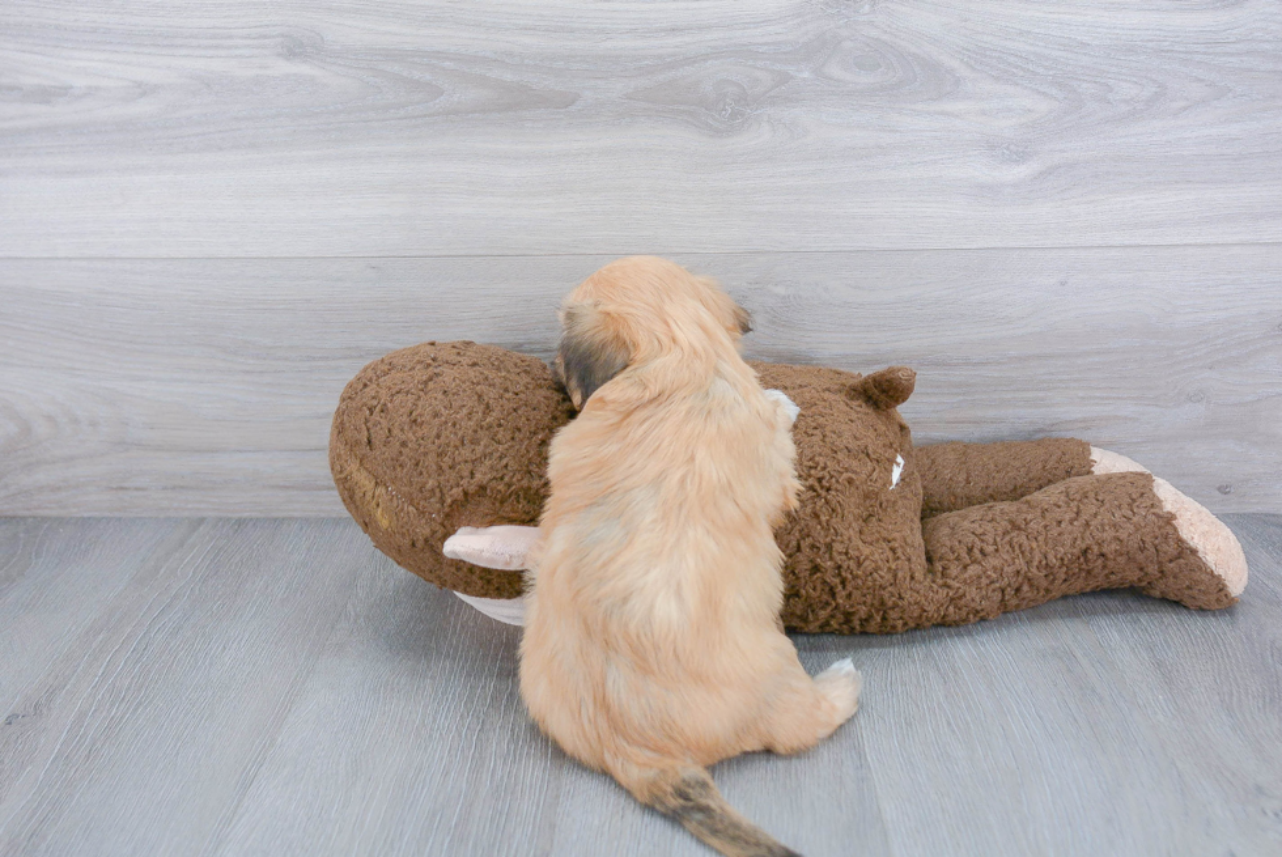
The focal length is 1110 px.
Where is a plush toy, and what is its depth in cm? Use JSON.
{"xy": [847, 520], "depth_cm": 54.6}
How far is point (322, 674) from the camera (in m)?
0.563
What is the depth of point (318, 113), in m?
0.610
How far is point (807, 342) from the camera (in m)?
0.644
